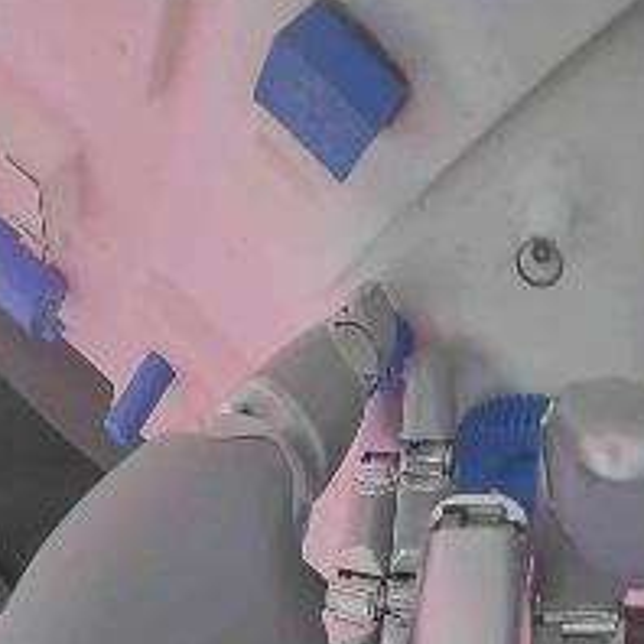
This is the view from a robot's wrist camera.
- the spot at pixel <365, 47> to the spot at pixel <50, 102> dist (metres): 0.121
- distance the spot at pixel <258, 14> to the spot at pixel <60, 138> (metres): 0.100
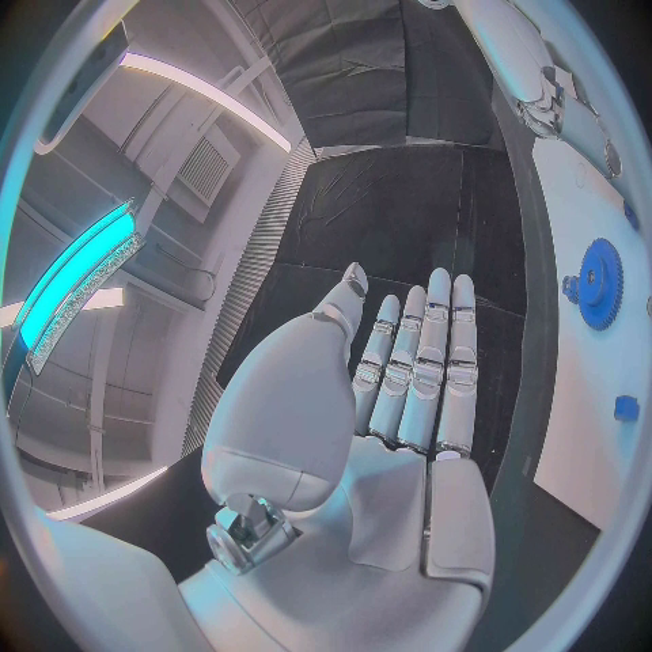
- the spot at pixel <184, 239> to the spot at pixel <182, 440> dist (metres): 1.774
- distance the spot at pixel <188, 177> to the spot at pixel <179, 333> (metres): 1.401
